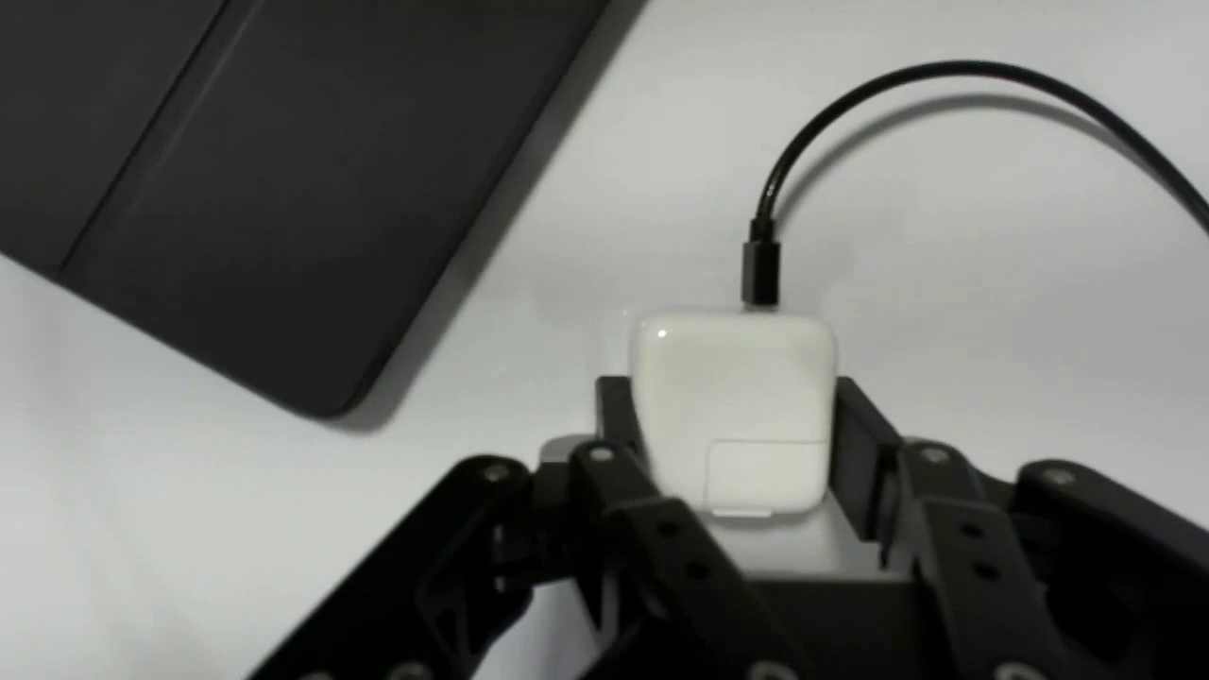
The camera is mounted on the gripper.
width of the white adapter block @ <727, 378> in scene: 0.042 metres
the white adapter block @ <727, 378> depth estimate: 0.146 metres
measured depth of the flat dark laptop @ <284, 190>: 0.154 metres
